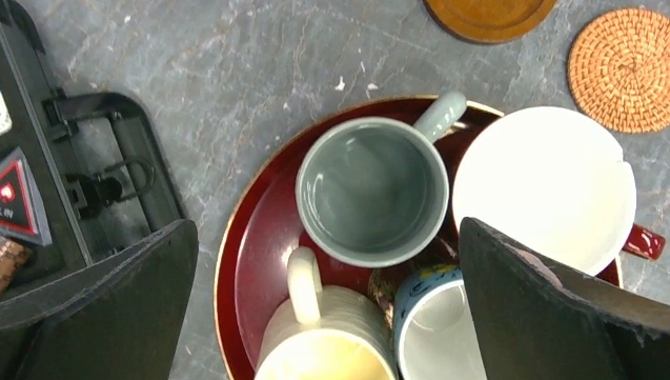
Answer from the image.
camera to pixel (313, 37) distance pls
It's roughly 14.0 inches from the lens.

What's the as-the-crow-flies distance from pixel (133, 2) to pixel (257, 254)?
Looks like 8.8 inches.

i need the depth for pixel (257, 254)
Close to 14.2 inches.

